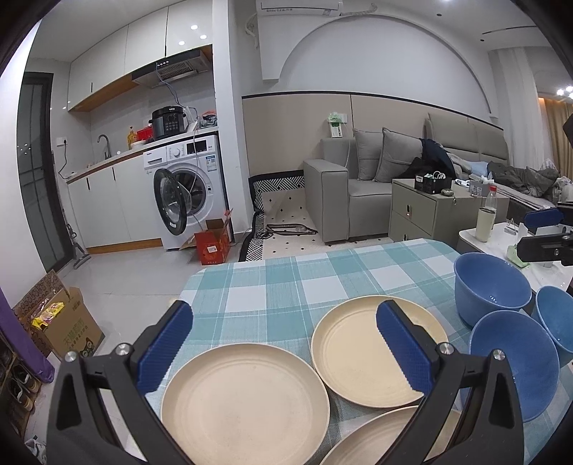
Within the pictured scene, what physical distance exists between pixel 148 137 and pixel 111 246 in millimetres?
1149

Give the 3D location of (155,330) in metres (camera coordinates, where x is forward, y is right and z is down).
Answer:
(0.076, -0.056, 0.040)

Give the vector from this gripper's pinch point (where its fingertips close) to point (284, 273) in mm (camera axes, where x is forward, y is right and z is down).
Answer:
(347, 0, 44)

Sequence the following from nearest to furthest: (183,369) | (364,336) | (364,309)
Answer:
(183,369) < (364,336) < (364,309)

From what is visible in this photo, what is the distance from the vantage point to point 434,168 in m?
1.428

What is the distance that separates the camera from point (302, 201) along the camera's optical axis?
84.86 inches

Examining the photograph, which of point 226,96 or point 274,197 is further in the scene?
point 274,197

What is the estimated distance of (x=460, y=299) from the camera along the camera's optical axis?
0.848 feet

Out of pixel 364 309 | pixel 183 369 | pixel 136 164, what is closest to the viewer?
pixel 183 369

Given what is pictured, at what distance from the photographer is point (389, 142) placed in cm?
147.4

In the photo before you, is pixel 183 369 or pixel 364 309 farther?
pixel 364 309

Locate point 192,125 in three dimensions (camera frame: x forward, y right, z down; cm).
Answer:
(150.9, -75.2, -91.6)

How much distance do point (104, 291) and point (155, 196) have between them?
824 millimetres

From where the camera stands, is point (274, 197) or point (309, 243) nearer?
point (309, 243)

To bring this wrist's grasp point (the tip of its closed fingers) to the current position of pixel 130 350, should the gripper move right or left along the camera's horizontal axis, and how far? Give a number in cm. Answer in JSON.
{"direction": "left", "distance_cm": 5.9}

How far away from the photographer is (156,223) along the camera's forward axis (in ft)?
5.463

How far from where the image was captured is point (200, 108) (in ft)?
5.759

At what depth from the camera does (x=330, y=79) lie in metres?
1.688

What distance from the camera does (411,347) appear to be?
0.071 metres

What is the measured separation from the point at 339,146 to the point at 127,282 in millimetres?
2079

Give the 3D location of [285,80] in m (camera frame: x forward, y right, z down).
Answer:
(1.692, 0.007, -1.485)

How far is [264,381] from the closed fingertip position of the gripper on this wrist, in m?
0.183

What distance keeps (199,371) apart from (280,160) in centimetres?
198.2

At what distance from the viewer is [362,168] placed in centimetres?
177.2

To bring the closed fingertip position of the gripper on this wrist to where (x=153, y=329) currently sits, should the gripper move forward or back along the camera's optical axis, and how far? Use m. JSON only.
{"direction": "back", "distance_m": 0.054}

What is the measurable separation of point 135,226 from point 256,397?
6.520 ft

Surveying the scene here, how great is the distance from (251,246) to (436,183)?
1.263m
